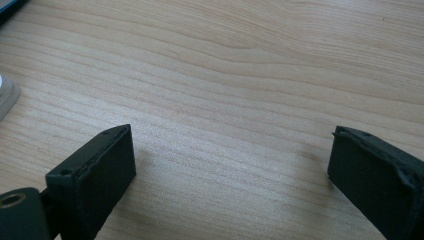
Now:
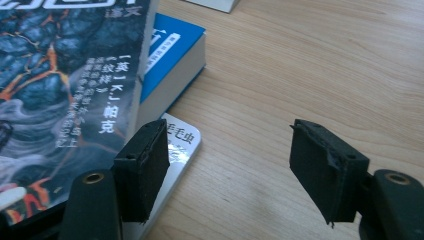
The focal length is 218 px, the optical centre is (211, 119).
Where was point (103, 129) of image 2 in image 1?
out of view
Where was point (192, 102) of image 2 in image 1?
[11, 40]
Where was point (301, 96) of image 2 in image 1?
[169, 17]
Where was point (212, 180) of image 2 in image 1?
[29, 143]
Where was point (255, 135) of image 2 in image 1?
[100, 73]
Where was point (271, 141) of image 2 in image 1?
[122, 78]
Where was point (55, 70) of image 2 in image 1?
out of view
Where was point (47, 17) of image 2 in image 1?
out of view
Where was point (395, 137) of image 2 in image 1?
[283, 53]
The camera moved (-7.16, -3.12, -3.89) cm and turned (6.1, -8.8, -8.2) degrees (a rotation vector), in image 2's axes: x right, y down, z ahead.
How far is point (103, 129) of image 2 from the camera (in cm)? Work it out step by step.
Match in image 1: out of view, so can't triangulate
Estimated depth ≈ 11.4 cm
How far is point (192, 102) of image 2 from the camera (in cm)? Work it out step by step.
Match in image 1: (11, 40)
Lens distortion: small
Corrected for the turn = (11, 40) rotated by (-6.1, 8.8, 8.2) degrees = (80, 51)
Parallax in x = 80 - 192 = -112 px
Pixels from centre = 80 - 211 = -131 px
Depth = (focal length * move right - pixels from centre * move ahead) / parallax = (218 * (-7.16) - (-131) * (-3.89)) / (-112) = (-1560.88 - 509.59) / (-112) = -2070.47 / (-112) = 18.5 cm
